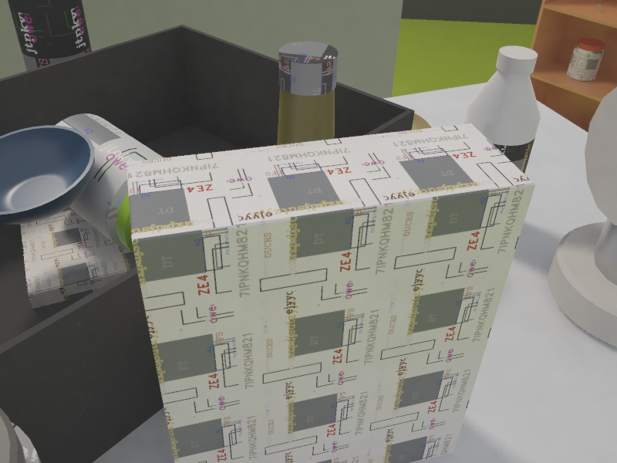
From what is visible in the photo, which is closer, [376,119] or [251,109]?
[376,119]

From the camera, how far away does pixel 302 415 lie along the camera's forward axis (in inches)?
12.36

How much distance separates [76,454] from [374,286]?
21.7 centimetres

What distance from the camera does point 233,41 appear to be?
40.01 inches

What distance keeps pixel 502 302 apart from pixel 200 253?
0.335 m

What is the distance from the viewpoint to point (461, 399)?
1.138ft

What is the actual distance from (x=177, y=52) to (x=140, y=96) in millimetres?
64

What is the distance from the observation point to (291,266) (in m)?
0.249

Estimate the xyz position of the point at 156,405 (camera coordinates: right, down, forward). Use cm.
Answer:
(-10.0, 11.5, 39.7)

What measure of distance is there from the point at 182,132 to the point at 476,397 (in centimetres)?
45.3

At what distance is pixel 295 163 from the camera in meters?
0.267

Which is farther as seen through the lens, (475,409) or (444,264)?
(475,409)

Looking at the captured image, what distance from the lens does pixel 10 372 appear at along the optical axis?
11.49 inches

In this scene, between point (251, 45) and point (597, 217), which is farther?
point (251, 45)

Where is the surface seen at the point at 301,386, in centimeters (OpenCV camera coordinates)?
(-0.3, 7.8, 29.9)

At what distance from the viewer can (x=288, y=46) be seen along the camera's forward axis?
307mm

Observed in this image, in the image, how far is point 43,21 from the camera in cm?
64.6

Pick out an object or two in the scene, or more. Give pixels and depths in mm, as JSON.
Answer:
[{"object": "box", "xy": [324, 292], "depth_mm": 263}, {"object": "bowl", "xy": [42, 172], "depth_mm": 479}]
